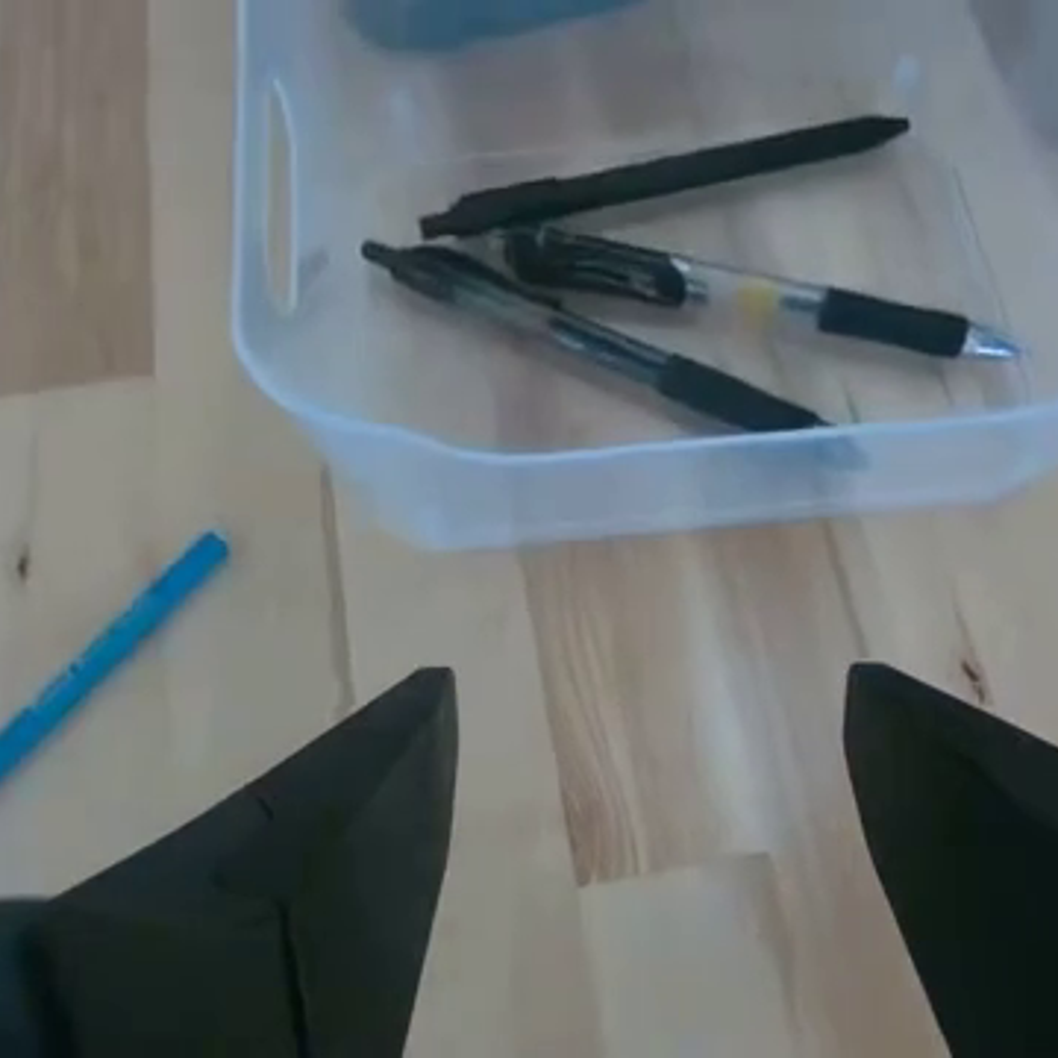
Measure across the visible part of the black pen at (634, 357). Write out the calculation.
Real size ≈ 12.7 cm
Opposite edges: (367, 241), (796, 428)
Apparent size = √((796 - 367)² + (428 - 241)²) = 468 px
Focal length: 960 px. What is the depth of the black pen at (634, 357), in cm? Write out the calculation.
Distance from the camera = focal length × real size / apparent size = 960 × 12.7 / 468 = 26.1 cm
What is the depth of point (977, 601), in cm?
23.4
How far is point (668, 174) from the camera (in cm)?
27.0
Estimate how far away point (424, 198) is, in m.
0.273
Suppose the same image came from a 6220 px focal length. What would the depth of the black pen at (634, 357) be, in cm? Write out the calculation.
Distance from the camera = focal length × real size / apparent size = 6220 × 12.7 / 468 = 168.8 cm
